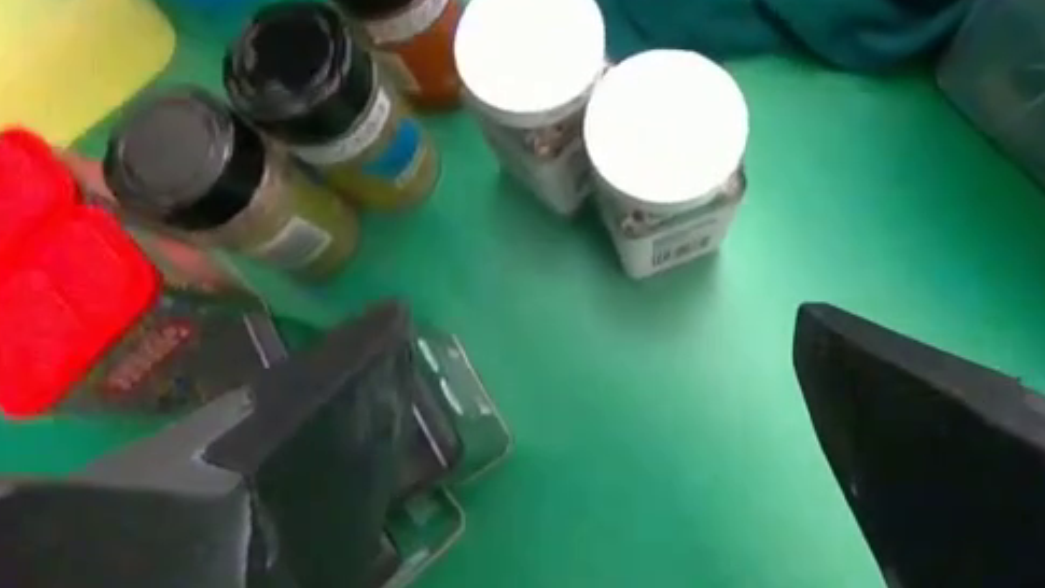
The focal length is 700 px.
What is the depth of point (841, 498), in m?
0.259
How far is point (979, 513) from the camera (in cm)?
6.9
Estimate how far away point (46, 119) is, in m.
0.327
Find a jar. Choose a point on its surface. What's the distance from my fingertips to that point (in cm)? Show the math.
Where the fingertips would meet: at (606, 328), depth ≈ 10.9 cm
Jar: at (666, 128), depth ≈ 19.5 cm
Ahead = object depth − fingertip depth = 19.5 − 10.9 = 8.6 cm
Right of the fingertips ≈ 2.5 cm
Down from the fingertips ≈ -4.1 cm
Straight-line distance = √(ahead² + right² + down²) = √(8.6² + 2.5² + (-4.1)²) = 9.8 cm
